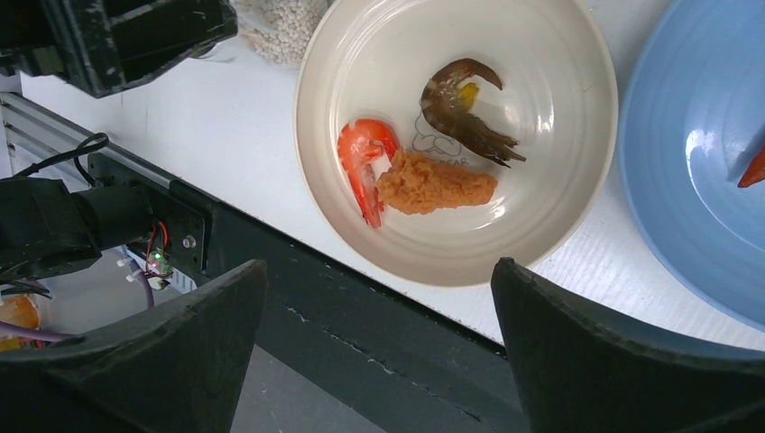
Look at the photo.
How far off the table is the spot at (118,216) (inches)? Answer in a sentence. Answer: Its height is 1.7 in.
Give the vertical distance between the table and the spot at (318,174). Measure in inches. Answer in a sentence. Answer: Its height is 0.8 in.
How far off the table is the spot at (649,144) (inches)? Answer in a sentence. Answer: Its height is 0.6 in.
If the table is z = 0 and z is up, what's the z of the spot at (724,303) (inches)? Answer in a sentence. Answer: It's 1.0 in up.
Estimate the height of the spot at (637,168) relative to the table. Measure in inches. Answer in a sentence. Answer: Its height is 0.9 in.
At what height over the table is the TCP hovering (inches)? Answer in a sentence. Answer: The drop is 5.0 in.
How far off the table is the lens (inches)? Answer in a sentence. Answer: It's 9.8 in up.
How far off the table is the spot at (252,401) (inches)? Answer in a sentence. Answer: Its height is 0.0 in.
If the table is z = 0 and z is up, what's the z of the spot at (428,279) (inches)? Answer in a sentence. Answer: It's 0.9 in up.
